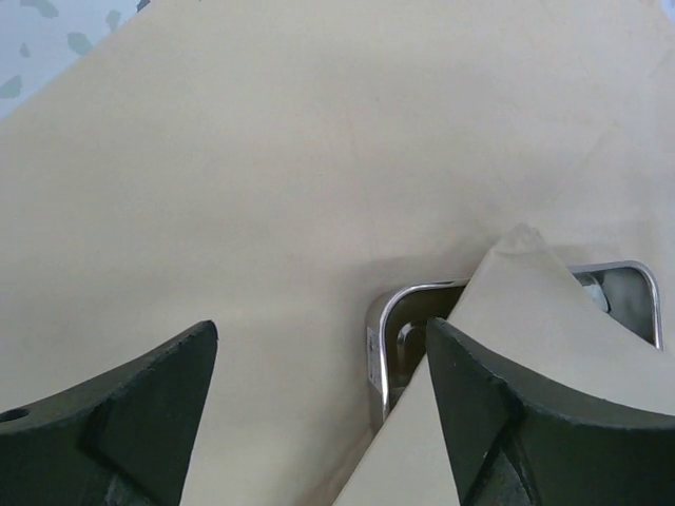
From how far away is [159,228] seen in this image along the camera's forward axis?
0.256 metres

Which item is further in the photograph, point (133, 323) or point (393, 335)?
point (393, 335)

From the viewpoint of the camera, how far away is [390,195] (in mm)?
302

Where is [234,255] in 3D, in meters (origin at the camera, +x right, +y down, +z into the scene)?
(-0.072, -0.001, 0.269)

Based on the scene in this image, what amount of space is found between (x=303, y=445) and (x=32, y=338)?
0.178m

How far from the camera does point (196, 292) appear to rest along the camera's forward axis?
0.261 m

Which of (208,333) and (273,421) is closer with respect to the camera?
(208,333)

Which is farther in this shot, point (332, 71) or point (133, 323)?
point (332, 71)

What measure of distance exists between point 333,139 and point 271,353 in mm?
154

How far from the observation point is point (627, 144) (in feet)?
1.224

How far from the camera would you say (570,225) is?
13.81 inches

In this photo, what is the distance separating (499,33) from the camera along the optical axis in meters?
0.335

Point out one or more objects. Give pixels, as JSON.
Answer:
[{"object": "steel tray", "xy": [393, 316]}]

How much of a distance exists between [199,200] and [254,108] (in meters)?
0.073

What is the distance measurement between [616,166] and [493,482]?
1.237 feet

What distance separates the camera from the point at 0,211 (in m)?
0.233

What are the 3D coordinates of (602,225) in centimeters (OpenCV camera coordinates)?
(23.0, -2.8, 36.2)

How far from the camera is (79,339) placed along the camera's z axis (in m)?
0.242
